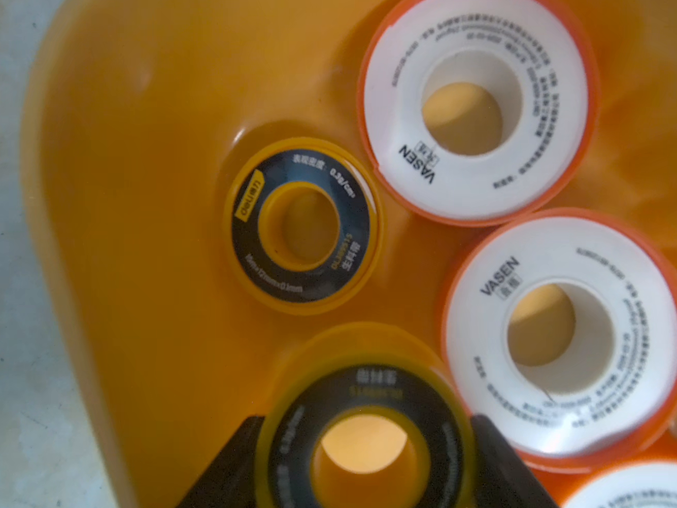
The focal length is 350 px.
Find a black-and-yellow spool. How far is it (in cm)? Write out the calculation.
Pixel: (365, 369)
Endpoints: (261, 433), (471, 433)
Size in pixels = 471 - 261 = 210 px
Real size ~ 4.4 cm
Distance = focal length * real size / size in pixels = 350 * 4.4 / 210 = 7.3 cm
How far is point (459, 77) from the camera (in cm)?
12.0
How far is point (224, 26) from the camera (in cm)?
10.2
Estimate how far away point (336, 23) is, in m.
0.115
